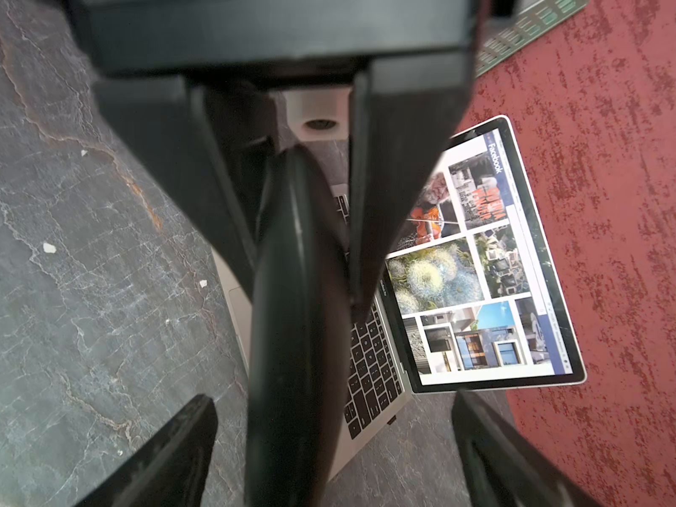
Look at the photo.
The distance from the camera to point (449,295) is 0.381m.
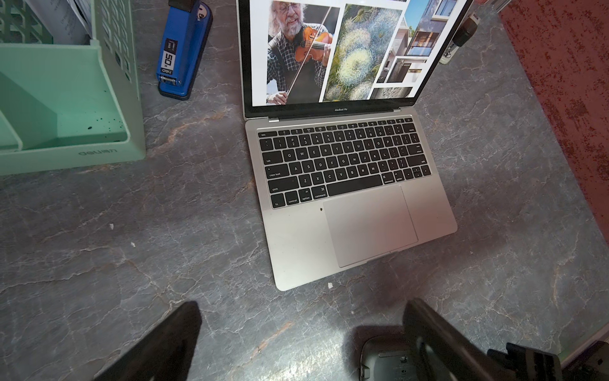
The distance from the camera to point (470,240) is 0.363m.
